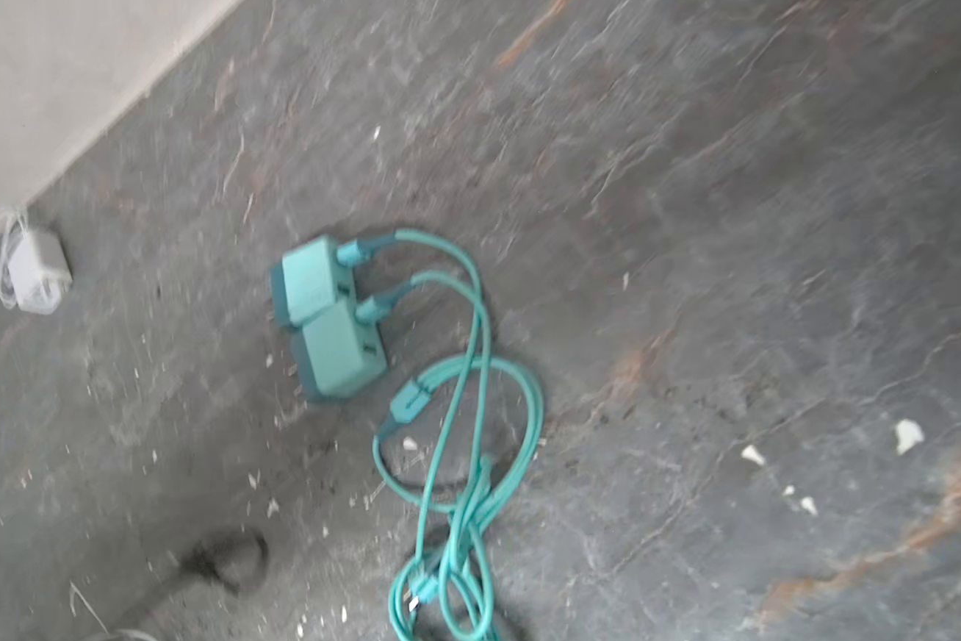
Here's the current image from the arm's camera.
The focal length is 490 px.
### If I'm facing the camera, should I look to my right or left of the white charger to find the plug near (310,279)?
left

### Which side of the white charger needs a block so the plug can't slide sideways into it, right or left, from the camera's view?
right

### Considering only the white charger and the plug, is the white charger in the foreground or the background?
the background

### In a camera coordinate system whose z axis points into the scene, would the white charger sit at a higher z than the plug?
yes

